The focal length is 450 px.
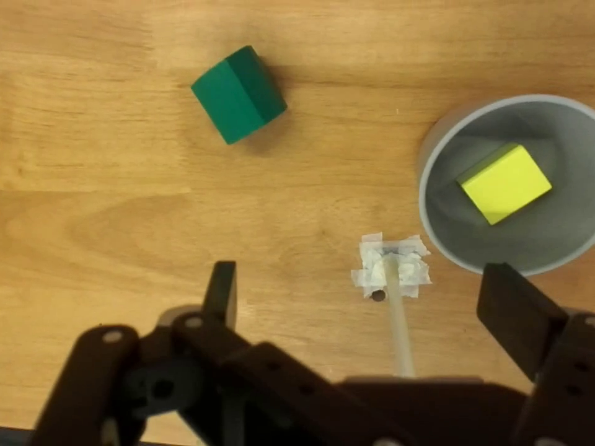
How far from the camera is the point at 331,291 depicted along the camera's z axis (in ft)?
1.008

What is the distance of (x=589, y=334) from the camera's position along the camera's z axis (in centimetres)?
11.4

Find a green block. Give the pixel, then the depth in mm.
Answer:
(240, 95), 229 mm

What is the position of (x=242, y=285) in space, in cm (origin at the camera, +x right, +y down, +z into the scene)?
(-3.8, 4.3, 31.2)

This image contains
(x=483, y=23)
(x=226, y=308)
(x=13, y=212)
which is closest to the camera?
(x=226, y=308)

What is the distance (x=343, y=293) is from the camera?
0.307 m

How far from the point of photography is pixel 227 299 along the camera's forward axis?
0.129m

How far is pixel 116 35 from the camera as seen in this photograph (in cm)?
26.0

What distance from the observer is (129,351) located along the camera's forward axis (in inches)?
3.96

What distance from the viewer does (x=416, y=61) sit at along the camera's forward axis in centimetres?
25.1

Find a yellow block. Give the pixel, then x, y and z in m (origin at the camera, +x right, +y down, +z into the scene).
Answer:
(506, 186), at (0.101, -0.018, 0.228)

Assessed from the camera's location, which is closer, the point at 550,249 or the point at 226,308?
the point at 226,308

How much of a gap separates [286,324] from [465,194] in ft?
0.481

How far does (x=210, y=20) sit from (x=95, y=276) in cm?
19.4

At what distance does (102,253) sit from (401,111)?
22.0 cm

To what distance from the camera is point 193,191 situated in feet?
0.956

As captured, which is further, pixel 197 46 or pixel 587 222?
pixel 197 46

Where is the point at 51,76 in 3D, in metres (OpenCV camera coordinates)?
(-0.152, -0.090, 0.273)

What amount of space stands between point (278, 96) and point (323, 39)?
0.139 ft
